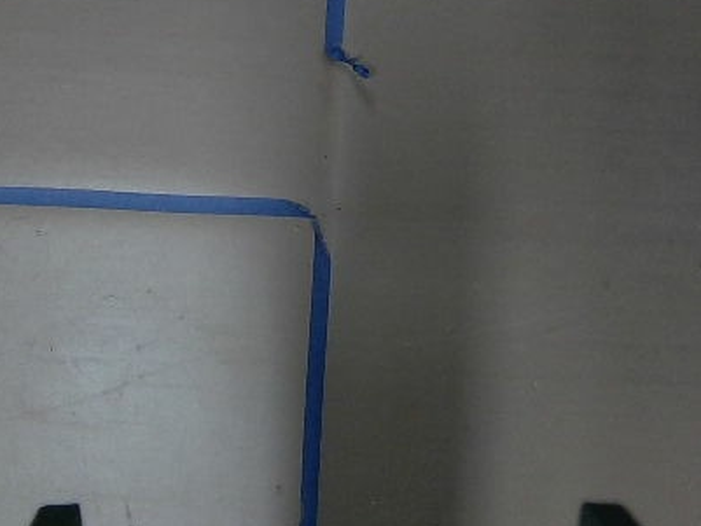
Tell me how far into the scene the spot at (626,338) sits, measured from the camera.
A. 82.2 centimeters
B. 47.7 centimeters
B
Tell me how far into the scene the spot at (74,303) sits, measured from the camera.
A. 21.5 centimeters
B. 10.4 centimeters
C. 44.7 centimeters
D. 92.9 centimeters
C
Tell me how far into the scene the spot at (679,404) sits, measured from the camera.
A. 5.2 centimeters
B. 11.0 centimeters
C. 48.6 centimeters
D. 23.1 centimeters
C
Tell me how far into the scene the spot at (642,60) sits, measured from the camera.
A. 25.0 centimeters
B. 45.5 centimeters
B
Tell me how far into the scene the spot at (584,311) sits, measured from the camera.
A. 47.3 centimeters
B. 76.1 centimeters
A
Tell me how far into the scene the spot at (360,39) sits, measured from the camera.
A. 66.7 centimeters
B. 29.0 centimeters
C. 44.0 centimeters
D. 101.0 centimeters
C
